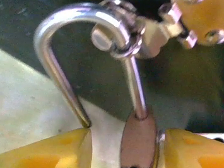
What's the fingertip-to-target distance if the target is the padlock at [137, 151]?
I'd put it at 15 millimetres.
